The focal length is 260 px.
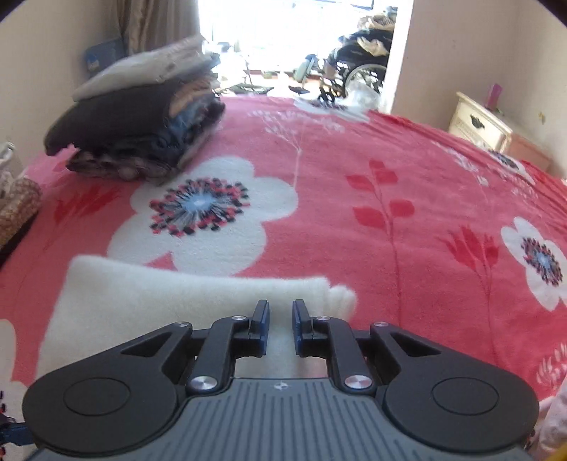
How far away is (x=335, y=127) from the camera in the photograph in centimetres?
54.0

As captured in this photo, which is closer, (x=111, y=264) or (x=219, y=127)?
(x=111, y=264)

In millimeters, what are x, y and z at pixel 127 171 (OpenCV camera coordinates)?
(-249, -116, 361)

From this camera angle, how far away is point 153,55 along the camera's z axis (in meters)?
0.30

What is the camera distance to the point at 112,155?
342mm

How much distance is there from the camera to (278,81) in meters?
2.53

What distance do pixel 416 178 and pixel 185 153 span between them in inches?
16.02

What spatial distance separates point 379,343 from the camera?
77mm

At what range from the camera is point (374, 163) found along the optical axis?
457 mm

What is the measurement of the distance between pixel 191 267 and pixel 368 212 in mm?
243

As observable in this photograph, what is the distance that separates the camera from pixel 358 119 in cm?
59.2

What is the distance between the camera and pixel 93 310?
0.538ft

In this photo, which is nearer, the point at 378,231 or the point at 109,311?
the point at 109,311

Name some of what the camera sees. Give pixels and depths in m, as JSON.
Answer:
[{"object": "cloth", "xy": [160, 305], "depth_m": 0.150}, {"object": "cream nightstand", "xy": [478, 124], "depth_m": 0.960}, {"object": "wheelchair", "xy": [361, 71], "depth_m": 1.619}]

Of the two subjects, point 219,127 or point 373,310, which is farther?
point 219,127

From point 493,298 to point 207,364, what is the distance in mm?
363

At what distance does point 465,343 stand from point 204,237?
1.049 ft

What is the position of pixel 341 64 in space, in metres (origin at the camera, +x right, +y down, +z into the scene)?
(0.471, -1.432, 1.709)
